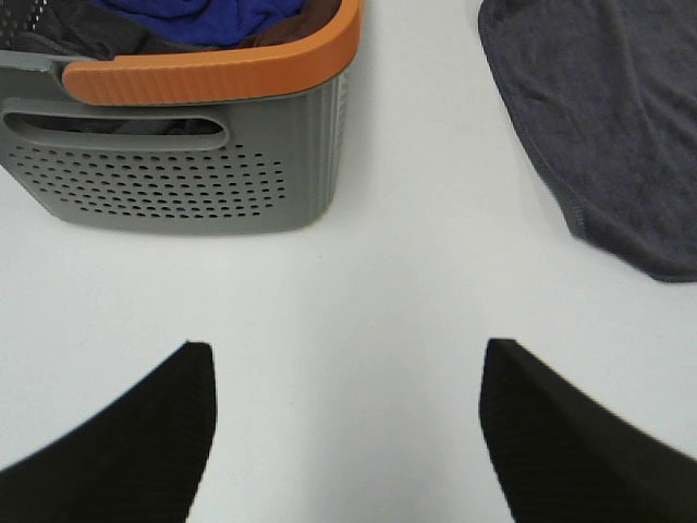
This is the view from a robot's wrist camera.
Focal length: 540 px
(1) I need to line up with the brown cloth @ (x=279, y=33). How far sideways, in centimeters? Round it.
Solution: left 5 centimeters
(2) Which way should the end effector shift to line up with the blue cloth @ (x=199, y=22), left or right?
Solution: left
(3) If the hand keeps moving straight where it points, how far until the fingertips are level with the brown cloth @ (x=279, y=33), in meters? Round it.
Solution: around 0.38 meters
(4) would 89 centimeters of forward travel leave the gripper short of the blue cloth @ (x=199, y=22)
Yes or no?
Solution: no
